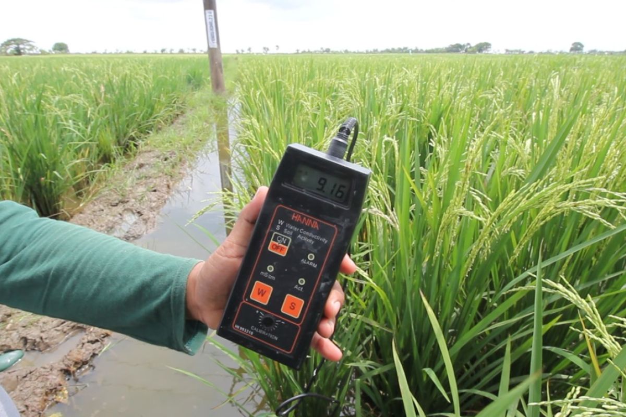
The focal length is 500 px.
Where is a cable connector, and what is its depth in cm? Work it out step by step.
Location: (344, 139)
Edges: (335, 157), (354, 118)
Size in pixels = sqrt((354 - 335)**2 + (157 - 118)**2) = 43 px
Actual size ~ 3.7 cm
Depth = focal length * actual size / size in pixels = 500 * 3.7 / 43 = 43.0 cm
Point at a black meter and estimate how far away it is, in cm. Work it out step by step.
Location: (296, 250)
Edges: (259, 352), (350, 118)
Size in pixels = sqrt((350 - 259)**2 + (352 - 118)**2) = 251 px
Actual size ~ 21.9 cm
Depth = focal length * actual size / size in pixels = 500 * 21.9 / 251 = 43.6 cm
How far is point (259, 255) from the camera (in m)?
0.43
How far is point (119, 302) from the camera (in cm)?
46.5
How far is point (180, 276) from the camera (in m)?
0.47
